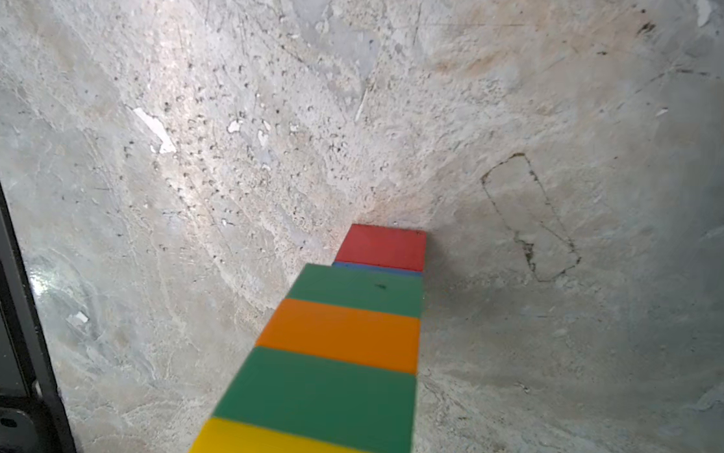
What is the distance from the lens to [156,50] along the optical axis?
17.4 cm

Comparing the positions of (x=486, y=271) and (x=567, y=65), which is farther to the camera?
(x=486, y=271)

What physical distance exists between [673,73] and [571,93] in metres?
0.033

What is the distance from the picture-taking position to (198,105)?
0.181 meters

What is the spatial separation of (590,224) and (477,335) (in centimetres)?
6.4

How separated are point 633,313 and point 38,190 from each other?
278mm

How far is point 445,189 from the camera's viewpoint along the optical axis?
19.2 centimetres

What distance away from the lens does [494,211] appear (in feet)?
0.640

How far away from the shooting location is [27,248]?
0.202m

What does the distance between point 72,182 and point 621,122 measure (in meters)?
0.232

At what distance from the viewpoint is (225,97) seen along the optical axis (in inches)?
7.08

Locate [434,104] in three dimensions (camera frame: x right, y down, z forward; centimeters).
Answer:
(2.7, -4.4, 18.2)

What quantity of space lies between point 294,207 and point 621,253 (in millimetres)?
138

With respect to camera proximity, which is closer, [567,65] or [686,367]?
[567,65]

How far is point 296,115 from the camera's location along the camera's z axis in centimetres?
18.2

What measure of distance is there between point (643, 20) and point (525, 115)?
0.045 m

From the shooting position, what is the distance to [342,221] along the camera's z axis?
197 millimetres

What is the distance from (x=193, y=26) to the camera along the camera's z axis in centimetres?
17.1

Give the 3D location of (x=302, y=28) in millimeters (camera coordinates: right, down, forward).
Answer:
(-24, -71, 173)

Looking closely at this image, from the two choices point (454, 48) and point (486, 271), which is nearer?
point (454, 48)

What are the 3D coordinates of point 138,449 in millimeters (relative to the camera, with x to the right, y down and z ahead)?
(-136, 127, 243)
